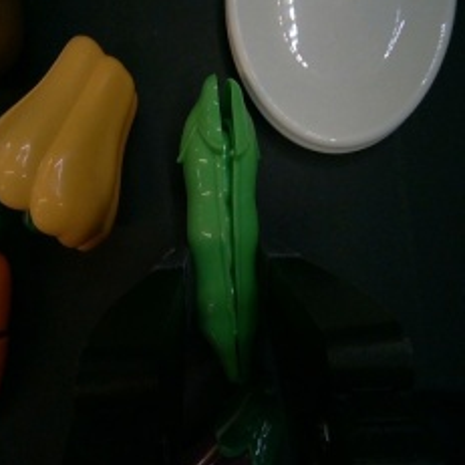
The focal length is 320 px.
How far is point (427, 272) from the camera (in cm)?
15.5
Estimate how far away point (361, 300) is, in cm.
8.5
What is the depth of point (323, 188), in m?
0.153
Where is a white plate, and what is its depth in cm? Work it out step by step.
Pixel: (335, 53)
Opposite edges: (234, 55), (443, 55)
Span in the image = 443 − 234 = 209 px
Actual span ≈ 10.1 cm
Depth = focal length × actual span ÷ span in the image = 320 × 10.1 ÷ 209 = 15.5 cm
